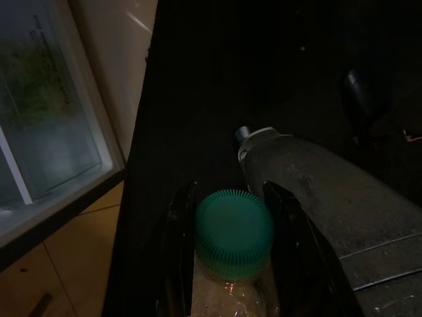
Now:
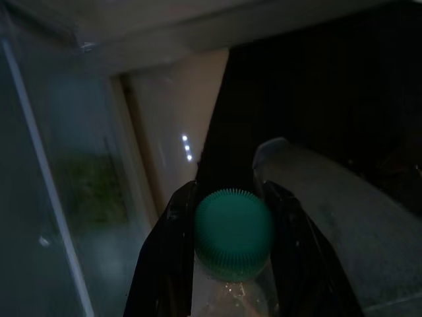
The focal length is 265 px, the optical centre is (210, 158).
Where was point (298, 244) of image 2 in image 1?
on the gripper
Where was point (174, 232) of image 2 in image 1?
on the gripper
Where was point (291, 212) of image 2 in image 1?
on the gripper
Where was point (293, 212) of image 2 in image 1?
on the gripper
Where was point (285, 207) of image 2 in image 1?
on the gripper
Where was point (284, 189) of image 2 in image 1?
on the gripper
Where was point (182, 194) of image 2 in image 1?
on the gripper
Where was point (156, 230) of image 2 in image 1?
on the gripper
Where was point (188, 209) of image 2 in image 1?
on the gripper
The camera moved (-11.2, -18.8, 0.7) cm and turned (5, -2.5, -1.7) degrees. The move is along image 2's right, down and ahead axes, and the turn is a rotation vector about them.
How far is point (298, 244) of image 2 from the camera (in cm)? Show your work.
Same point in image 1: it moves with the camera, so can't triangulate
Depth by eye ≈ 7.2 cm
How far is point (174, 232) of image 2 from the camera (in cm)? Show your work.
Same point in image 1: it moves with the camera, so can't triangulate
Depth by eye ≈ 7.6 cm
